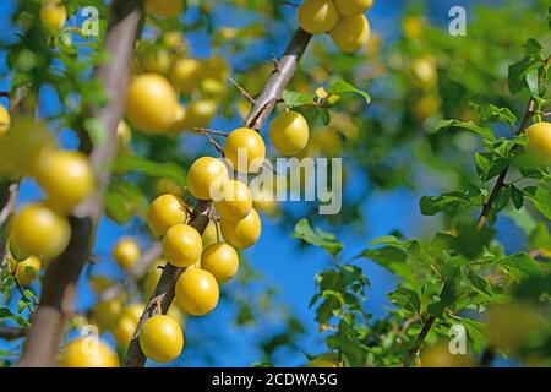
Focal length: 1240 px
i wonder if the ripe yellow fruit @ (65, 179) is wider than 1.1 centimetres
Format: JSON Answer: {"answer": true}
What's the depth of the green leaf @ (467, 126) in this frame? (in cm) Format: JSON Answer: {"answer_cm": 73.9}
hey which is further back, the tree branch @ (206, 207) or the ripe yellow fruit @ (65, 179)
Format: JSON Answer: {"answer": "tree branch"}
